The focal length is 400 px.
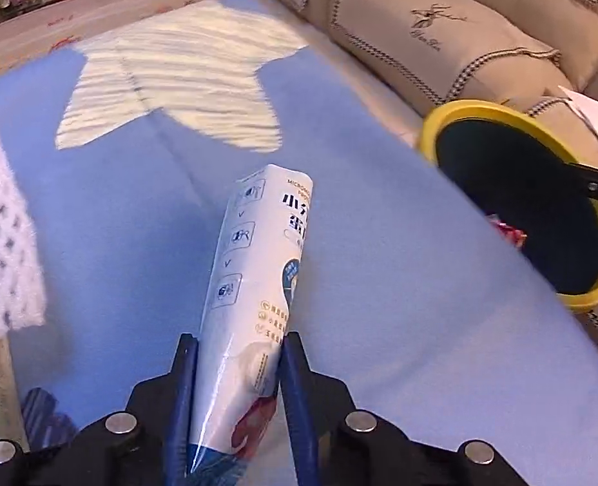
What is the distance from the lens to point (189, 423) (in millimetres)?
95

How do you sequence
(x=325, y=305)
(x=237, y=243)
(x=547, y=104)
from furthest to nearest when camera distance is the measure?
(x=547, y=104) → (x=325, y=305) → (x=237, y=243)

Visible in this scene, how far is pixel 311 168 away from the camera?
22.0 centimetres

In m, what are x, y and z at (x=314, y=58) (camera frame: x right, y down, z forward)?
(0.016, -0.141, 0.281)

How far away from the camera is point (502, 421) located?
0.154 metres

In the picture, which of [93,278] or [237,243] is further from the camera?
[93,278]

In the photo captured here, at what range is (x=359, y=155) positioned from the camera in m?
0.229

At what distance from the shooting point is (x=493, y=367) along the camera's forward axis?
16.8 cm

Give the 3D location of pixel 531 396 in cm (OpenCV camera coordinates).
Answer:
(11.8, 7.3, 16.2)

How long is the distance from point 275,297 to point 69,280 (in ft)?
0.357

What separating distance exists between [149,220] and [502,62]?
3.421 ft

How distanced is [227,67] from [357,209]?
14.1 cm

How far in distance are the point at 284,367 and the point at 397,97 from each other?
3.955 feet

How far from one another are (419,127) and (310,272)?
102.5 cm

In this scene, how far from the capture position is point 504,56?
886 mm

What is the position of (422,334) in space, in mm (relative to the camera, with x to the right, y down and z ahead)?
(58, 41, 173)

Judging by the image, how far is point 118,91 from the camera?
23.0 centimetres

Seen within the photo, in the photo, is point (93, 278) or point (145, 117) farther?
point (145, 117)

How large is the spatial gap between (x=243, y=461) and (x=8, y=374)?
10.1cm

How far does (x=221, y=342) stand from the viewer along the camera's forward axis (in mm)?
107

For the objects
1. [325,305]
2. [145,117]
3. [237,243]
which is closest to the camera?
[237,243]

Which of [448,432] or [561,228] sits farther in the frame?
[561,228]

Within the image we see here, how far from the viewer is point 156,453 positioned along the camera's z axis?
0.068 metres
